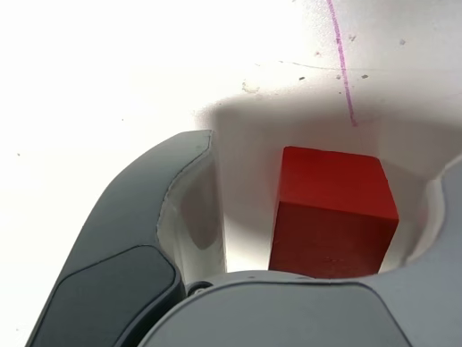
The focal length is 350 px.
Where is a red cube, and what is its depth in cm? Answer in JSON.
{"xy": [336, 216], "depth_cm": 11.3}
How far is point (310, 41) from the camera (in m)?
0.125
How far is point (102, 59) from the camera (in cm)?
14.7
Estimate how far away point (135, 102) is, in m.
0.155
